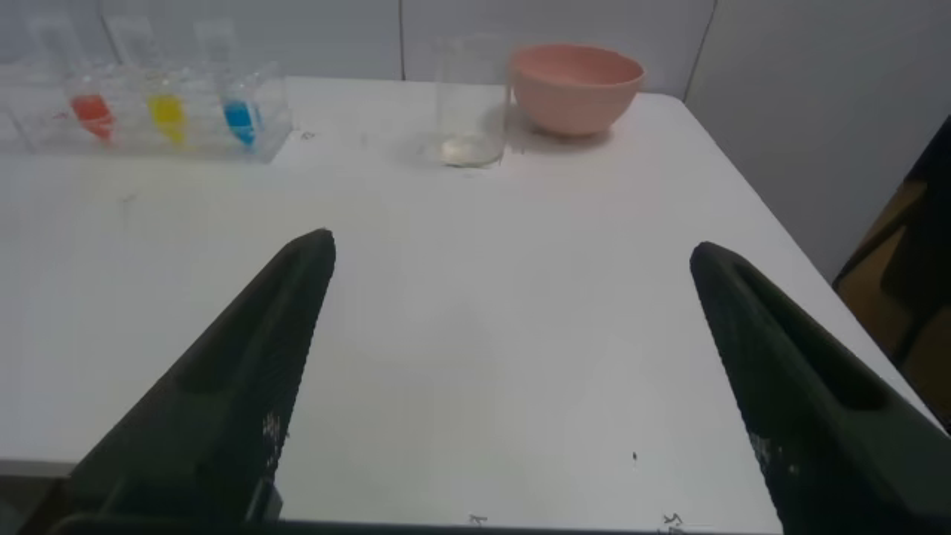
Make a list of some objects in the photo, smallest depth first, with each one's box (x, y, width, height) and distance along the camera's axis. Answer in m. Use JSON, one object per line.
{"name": "test tube", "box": [195, 0, 65, 149], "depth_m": 0.419}
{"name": "test tube", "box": [28, 1, 86, 143], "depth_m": 0.440}
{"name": "clear glass beaker", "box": [437, 34, 74, 132], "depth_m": 0.454}
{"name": "test tube", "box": [106, 0, 81, 147], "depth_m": 0.474}
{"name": "pink bowl", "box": [511, 45, 134, 92], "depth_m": 0.475}
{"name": "clear test tube rack", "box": [0, 62, 293, 100], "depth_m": 0.504}

